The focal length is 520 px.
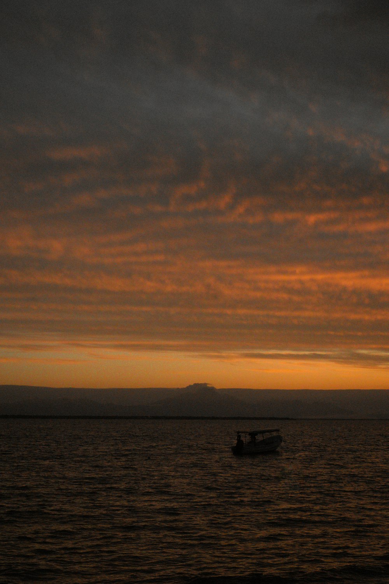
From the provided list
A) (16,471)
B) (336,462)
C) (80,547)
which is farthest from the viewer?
(336,462)

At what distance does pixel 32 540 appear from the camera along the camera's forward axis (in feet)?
97.5

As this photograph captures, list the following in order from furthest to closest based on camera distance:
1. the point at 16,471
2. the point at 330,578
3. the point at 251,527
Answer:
the point at 16,471 > the point at 251,527 > the point at 330,578

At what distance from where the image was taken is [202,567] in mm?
25094

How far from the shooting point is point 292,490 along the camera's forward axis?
162 feet

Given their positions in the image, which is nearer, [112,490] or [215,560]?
[215,560]

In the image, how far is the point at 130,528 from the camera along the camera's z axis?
32.7 metres

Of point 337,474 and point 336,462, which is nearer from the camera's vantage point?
point 337,474

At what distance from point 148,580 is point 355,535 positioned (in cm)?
1439

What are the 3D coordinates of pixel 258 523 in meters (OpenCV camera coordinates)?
(4.21, 15.31, 34.56)

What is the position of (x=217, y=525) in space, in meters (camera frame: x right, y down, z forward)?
(1.50, 15.13, 33.81)

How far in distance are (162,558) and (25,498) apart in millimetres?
20720

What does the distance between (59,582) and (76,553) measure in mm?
4423

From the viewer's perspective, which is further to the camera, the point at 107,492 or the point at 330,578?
the point at 107,492

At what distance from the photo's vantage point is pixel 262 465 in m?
75.7

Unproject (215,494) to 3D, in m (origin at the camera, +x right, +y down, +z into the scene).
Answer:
(1.87, 18.12, 46.81)

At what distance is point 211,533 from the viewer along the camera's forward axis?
3172cm

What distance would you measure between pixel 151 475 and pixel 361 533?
31714 mm

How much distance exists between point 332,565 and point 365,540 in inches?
229

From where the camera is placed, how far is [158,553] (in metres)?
27.6

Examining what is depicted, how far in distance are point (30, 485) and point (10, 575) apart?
2820cm

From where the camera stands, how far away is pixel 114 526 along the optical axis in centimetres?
3328

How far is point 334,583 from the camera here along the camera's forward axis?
2312 centimetres
